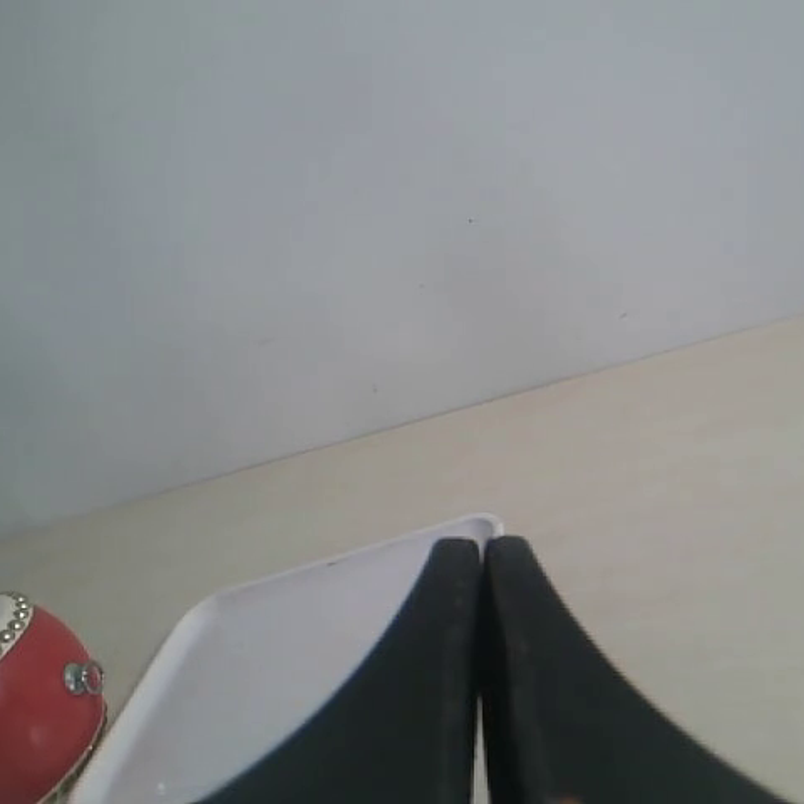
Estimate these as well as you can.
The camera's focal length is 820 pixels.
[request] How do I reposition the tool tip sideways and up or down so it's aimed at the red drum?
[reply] left by 250 millimeters, down by 253 millimeters
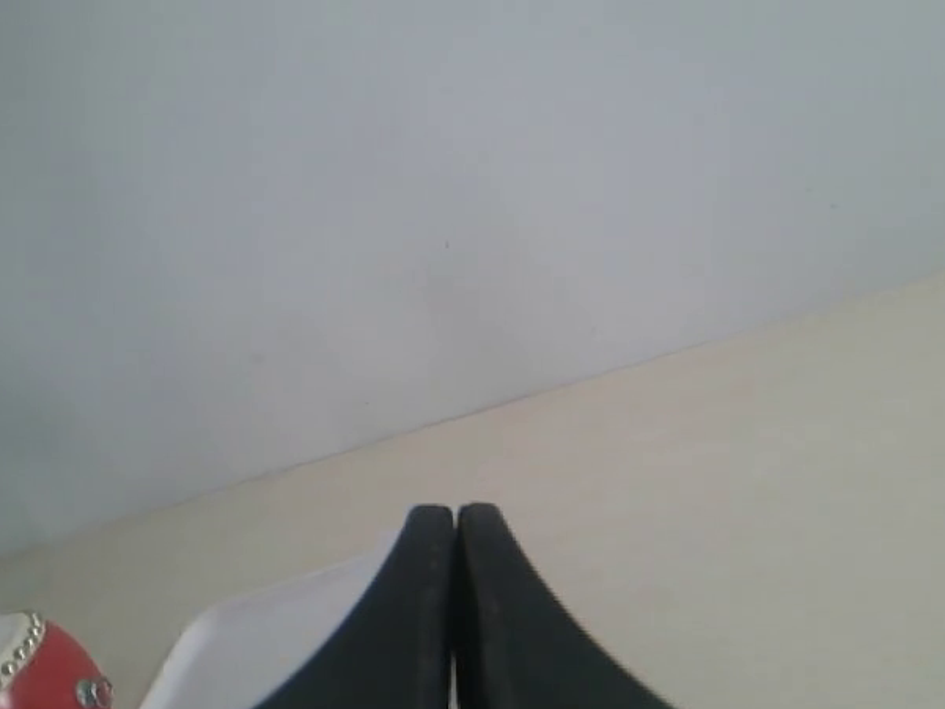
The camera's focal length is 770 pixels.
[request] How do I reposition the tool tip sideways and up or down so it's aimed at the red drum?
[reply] left by 237 millimeters, down by 265 millimeters
